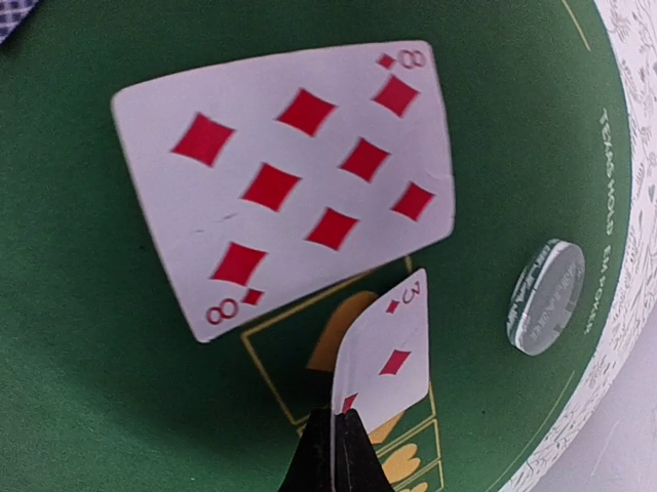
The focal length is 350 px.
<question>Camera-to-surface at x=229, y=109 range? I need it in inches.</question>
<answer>2.8 inches</answer>
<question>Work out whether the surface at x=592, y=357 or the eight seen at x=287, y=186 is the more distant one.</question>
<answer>The surface at x=592, y=357</answer>
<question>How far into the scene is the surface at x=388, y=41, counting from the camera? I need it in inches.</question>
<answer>3.3 inches</answer>
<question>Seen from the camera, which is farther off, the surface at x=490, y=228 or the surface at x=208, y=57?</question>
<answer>The surface at x=490, y=228</answer>
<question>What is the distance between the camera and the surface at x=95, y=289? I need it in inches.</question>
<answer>2.7 inches</answer>
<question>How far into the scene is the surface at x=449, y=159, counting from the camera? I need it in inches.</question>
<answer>4.0 inches</answer>
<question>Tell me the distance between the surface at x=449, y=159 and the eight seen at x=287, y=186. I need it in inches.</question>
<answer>2.0 inches</answer>
